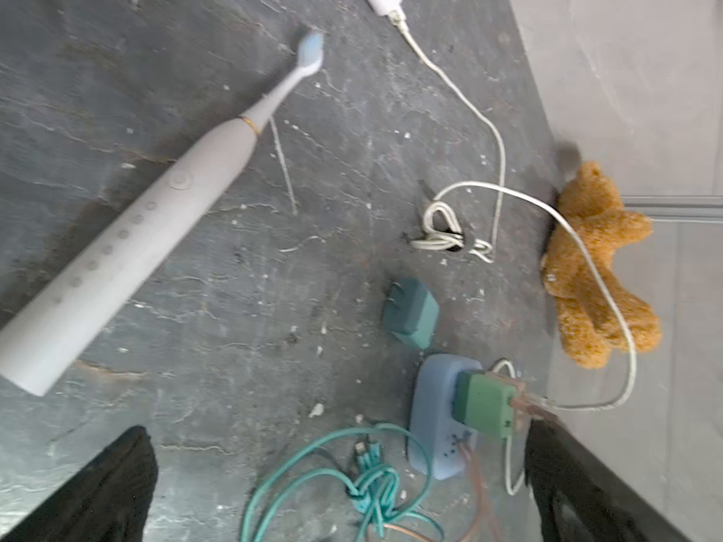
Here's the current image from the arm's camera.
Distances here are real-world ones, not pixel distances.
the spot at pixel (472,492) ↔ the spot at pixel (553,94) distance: 57 cm.
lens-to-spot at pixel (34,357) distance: 14 cm.
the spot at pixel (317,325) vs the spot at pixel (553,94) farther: The spot at pixel (553,94).
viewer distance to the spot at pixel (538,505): 10 cm.
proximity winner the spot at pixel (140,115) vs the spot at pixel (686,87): The spot at pixel (140,115).
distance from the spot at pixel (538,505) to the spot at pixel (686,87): 71 cm.
